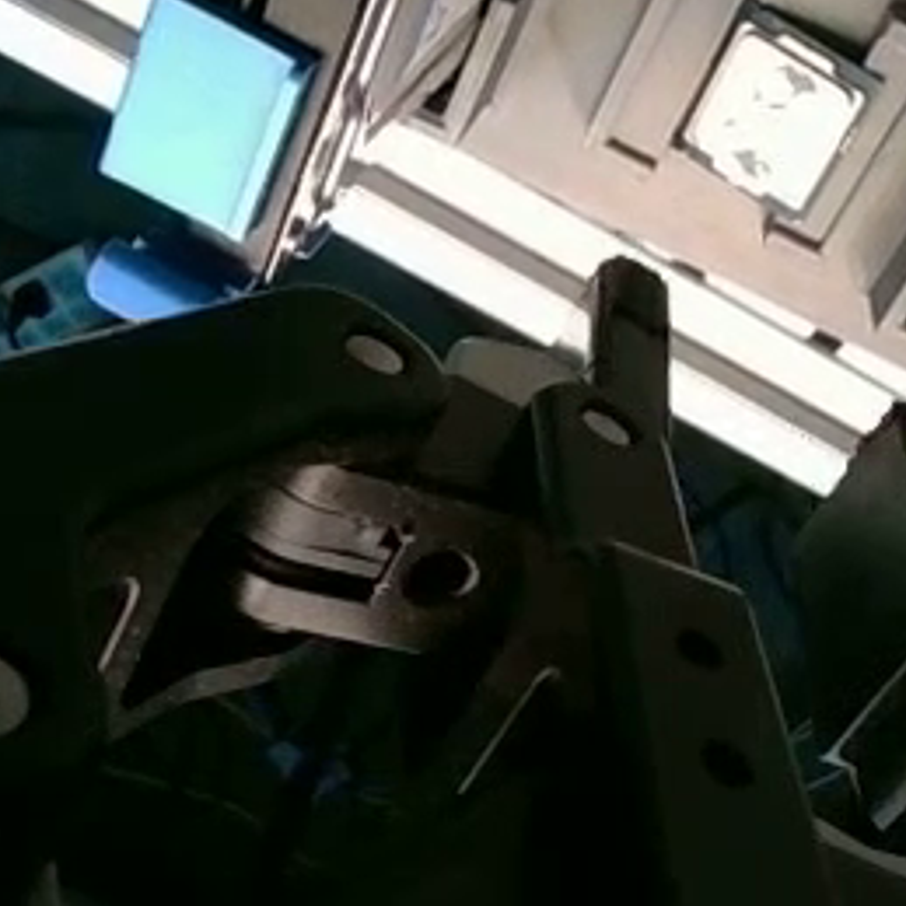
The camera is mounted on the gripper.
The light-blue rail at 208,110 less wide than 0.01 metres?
No
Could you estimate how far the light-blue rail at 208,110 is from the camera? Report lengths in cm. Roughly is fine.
17 centimetres
